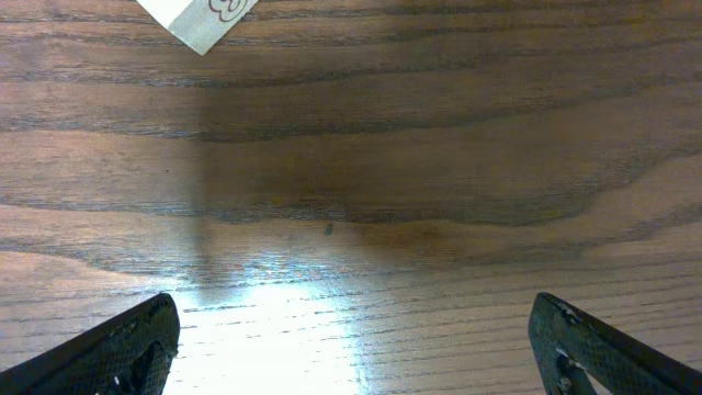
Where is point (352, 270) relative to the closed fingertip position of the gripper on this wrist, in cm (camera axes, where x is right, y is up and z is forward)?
(0.2, 0.9, 2.7)

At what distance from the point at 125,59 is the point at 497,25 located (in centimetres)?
11.7

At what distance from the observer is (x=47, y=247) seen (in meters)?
0.113

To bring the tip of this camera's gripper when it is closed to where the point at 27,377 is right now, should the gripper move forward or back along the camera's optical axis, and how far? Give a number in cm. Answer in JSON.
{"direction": "back", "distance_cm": 3.8}

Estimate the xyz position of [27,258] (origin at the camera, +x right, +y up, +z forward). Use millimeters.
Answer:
(-103, -20, 113)

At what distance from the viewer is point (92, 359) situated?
0.066m

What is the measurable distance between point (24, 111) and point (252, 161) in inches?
2.75

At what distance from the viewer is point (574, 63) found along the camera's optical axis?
118 millimetres

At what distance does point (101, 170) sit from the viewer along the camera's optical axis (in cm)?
11.1

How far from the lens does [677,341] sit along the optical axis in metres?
0.134

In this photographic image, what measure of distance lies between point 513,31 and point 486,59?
0.013 metres

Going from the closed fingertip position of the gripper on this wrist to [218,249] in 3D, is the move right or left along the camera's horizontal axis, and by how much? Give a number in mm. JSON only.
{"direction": "left", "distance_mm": 42}

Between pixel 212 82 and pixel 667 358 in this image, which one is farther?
pixel 212 82

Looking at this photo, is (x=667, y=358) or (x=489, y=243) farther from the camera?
(x=489, y=243)

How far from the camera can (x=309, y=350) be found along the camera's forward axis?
4.89 inches

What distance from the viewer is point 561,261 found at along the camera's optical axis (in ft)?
0.415

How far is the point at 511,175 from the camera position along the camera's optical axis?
4.76 inches

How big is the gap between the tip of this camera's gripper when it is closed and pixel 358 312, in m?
0.030

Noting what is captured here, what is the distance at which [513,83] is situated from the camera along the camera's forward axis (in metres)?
0.117

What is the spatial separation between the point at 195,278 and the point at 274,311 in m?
0.028

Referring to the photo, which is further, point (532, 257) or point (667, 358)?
point (532, 257)

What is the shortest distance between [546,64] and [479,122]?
2.9cm

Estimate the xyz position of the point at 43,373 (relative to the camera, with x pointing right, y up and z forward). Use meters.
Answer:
(-0.050, -0.029, 0.057)

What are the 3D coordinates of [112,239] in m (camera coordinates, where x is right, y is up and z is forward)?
(-0.076, -0.014, 0.114)

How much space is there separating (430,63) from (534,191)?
5.7cm
